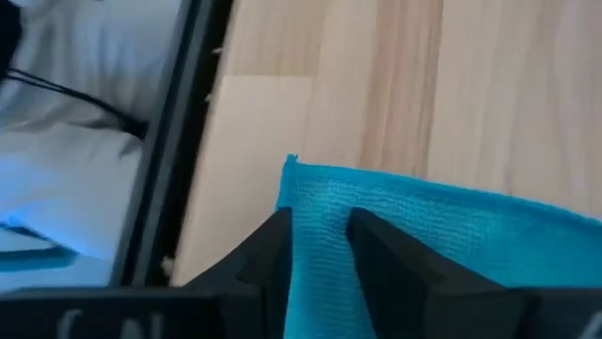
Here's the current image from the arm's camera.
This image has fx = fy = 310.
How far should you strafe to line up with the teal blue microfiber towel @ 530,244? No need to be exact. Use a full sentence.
With respect to the gripper tips, the lateral displacement of the teal blue microfiber towel @ 530,244 is 0.06 m to the right.

